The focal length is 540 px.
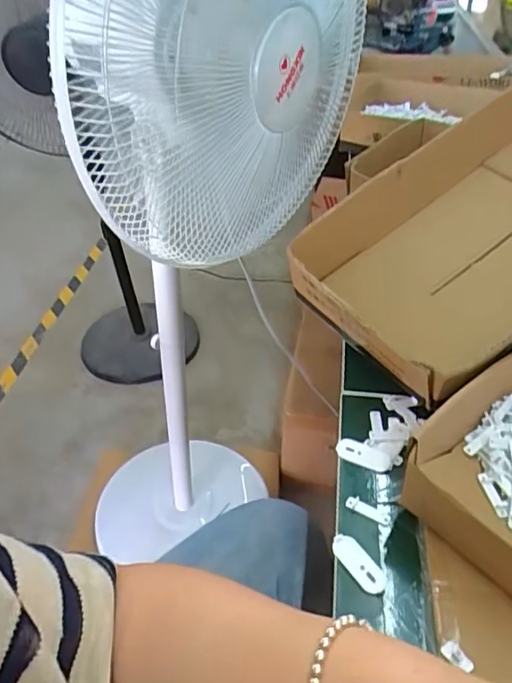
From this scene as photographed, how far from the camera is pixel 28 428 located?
1568 millimetres

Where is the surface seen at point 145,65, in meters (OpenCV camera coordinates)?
(-0.106, -0.264, 0.517)

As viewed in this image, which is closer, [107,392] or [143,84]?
[143,84]

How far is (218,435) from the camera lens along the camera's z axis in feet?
4.879

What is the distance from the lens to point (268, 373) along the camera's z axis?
5.338 ft

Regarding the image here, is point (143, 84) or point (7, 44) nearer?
point (143, 84)

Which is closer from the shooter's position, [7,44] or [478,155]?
[478,155]

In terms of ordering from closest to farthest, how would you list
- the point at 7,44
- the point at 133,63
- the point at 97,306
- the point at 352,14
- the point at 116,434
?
the point at 133,63 < the point at 352,14 < the point at 7,44 < the point at 116,434 < the point at 97,306

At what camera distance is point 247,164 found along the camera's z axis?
59.9cm

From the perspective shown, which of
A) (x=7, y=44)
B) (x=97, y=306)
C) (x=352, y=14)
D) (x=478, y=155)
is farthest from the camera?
(x=97, y=306)

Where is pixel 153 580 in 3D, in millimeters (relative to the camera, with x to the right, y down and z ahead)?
(-62, 145, 327)

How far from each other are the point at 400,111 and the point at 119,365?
40.44 inches

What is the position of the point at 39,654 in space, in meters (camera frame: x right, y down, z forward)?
(-0.101, 0.145, 0.251)

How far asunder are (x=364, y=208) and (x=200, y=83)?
0.223m

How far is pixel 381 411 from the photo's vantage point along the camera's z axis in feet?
1.725

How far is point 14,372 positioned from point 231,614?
1545 mm

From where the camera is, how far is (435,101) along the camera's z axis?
1084 mm

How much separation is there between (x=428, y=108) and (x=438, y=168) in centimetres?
51.5

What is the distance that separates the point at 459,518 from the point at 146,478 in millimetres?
927

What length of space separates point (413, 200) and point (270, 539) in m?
0.432

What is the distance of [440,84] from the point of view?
1081 mm

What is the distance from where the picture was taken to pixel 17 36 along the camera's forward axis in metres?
0.900

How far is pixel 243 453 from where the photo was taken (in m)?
1.369
